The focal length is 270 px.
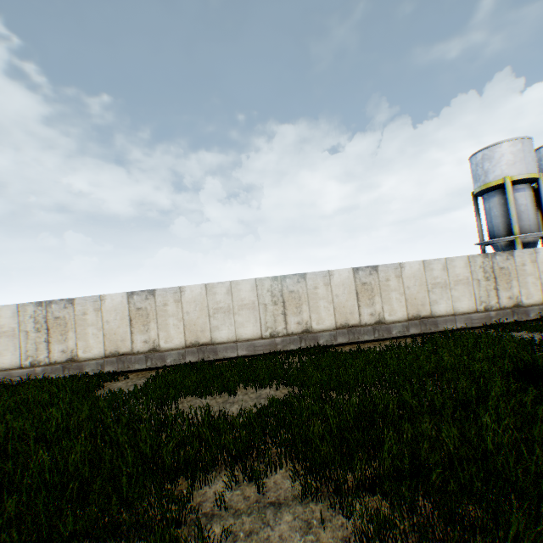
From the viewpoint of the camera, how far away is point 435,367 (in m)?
8.15

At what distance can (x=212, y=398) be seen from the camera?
8516 mm

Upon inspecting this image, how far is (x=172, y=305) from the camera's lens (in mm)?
12977

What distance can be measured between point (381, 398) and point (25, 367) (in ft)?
49.7

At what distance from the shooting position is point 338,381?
27.0ft

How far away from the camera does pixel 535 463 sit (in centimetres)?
379

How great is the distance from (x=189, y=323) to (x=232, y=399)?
5.61m

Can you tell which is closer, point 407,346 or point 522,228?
point 407,346

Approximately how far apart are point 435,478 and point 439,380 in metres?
4.04

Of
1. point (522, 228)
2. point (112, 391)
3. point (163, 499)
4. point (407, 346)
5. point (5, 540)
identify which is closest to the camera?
point (5, 540)

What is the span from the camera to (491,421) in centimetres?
470

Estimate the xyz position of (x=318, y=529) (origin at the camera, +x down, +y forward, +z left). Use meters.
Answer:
(3.40, 3.57, -0.62)

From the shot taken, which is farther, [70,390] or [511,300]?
[511,300]

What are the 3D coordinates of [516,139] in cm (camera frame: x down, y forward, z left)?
(-1018, 2095, -1889)

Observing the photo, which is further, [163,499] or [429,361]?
[429,361]

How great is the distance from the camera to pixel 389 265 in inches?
541

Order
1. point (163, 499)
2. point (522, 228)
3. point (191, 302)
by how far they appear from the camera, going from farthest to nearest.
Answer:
point (522, 228)
point (191, 302)
point (163, 499)

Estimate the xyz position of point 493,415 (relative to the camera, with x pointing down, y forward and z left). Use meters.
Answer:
(2.66, 5.03, -4.11)

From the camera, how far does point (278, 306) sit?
43.5 ft

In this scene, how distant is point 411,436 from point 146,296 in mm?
11780

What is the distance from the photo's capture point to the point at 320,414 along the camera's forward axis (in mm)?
6156

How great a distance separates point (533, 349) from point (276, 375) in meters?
8.69

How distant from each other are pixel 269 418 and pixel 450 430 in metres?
3.78
